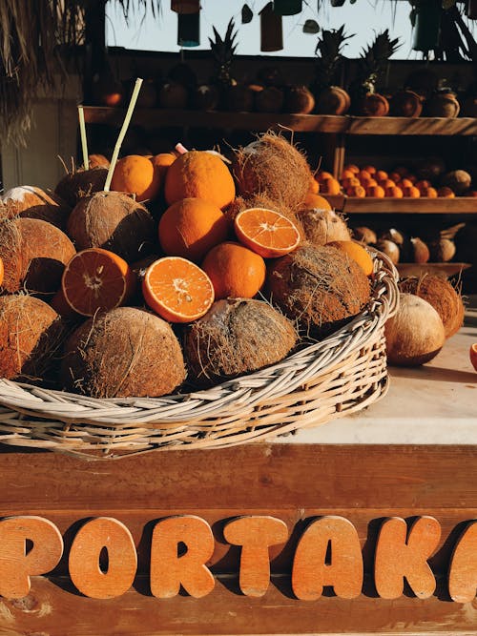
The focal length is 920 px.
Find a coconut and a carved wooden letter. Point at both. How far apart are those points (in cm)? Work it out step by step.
Coconut: at (123, 356), depth ≈ 105.7 cm
Carved wooden letter: at (339, 560), depth ≈ 108.4 cm
Offset across the image ≈ 34.9 cm
Depth offset = 108.4 − 105.7 = 2.7 cm
Straight-line distance = √(offset across the image² + depth offset²) = √(34.9² + 2.7²) = 35.0 cm
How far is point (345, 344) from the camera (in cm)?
106.9
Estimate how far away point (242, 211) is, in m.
1.17
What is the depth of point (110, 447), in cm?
102.7
